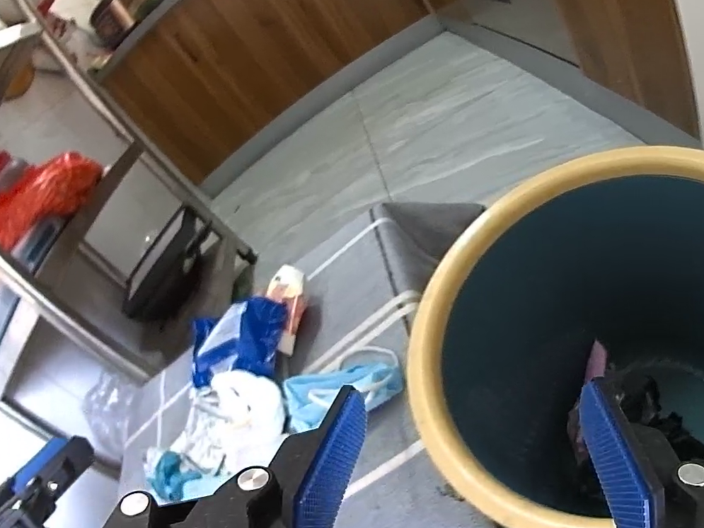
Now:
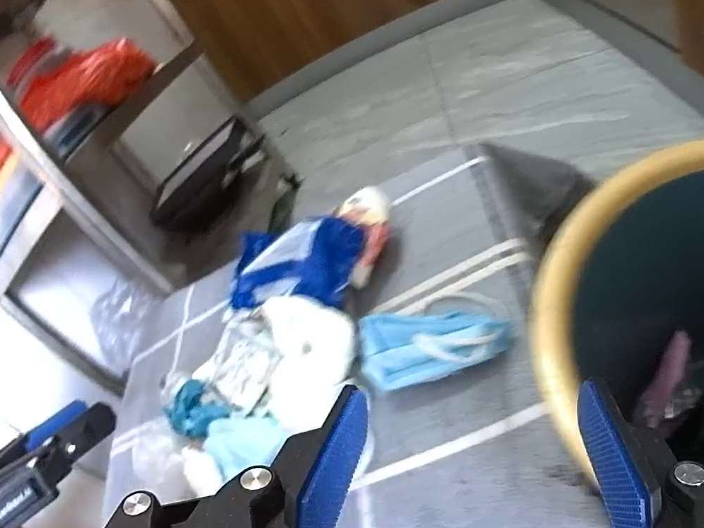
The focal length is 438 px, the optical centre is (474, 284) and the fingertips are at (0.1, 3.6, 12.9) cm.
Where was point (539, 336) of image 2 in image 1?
[412, 377]
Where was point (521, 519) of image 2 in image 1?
out of view
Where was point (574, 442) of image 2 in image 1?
[453, 462]
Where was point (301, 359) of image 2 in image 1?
[246, 423]
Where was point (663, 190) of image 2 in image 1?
[528, 219]
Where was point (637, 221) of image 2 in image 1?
[506, 253]
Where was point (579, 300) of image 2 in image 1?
[447, 339]
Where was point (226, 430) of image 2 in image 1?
[197, 489]
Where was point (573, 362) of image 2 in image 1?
[442, 394]
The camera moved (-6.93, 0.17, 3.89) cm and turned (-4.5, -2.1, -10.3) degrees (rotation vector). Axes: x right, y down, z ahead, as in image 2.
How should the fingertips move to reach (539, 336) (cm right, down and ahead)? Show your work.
Match in image 1: (412, 377)
Lens distortion: small
With the camera's turn undone = (412, 377) rotated by (4.5, 2.1, 10.3) degrees = (417, 330)
Shift in x = 417 - 539 = -122 px
Pixels from centre = 417 - 474 = -57 px
Depth = (focal length · move right - pixels from centre · move ahead) / shift = (438 · (-6.93) - (-57) · 3.89) / (-122) = (-3035.34 - (-221.73)) / (-122) = -2813.61 / (-122) = 23.1 cm
Right of the camera = (x - centre x) · depth / focal length = (539 - 474) · 23.1 / 438 = 3.4 cm
Down from the camera = (y - centre y) · depth / focal length = (336 - 284) · 23.1 / 438 = 2.7 cm
Offset = (right, down, depth) - fingertips = (3.4, 2.7, 23.1) - (0.1, 3.6, 12.9) = (3.3, -0.9, 10.2) cm
Between the fingers? no
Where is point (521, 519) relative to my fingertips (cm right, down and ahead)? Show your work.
Match in image 1: out of view, so can't triangulate
Depth by eye ≈ 19.9 cm
Right of the camera ≈ 2.4 cm
Down from the camera ≈ 12.0 cm
Offset = (right, down, depth) - fingertips = (2.4, 12.0, 19.9) - (0.1, 3.6, 12.9) = (2.3, 8.4, 7.0) cm
Between the fingers? no
